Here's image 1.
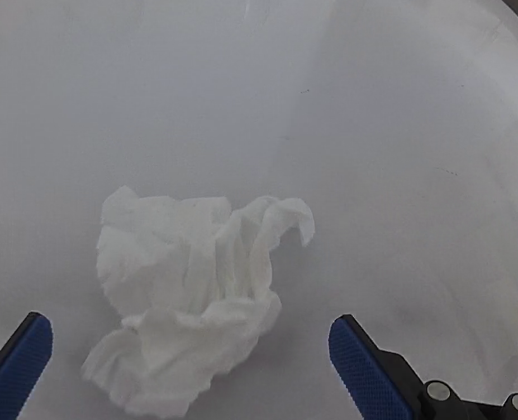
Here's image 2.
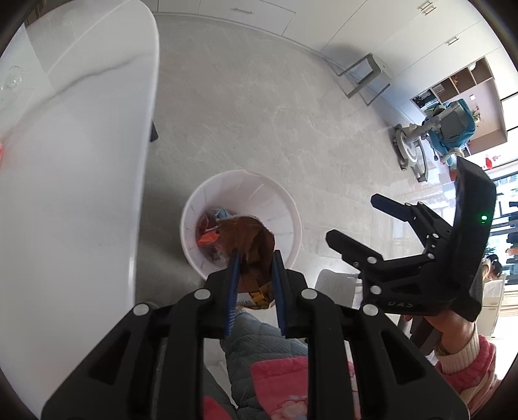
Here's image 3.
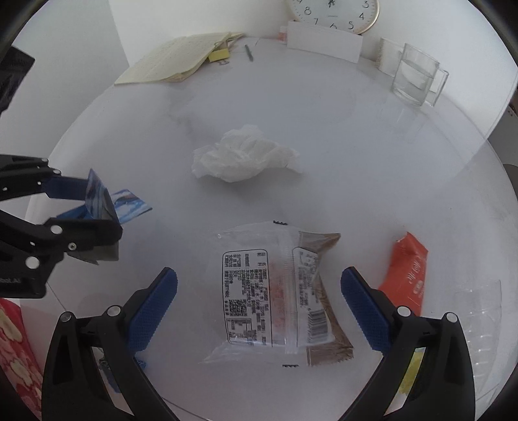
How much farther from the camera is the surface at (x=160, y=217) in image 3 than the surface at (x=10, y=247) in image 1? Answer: 5.1 cm.
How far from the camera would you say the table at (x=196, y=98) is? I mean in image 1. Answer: 17.3 cm.
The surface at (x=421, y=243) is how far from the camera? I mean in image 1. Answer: 16.7 cm.
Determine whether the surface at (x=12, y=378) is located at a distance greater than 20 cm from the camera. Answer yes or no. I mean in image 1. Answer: No.
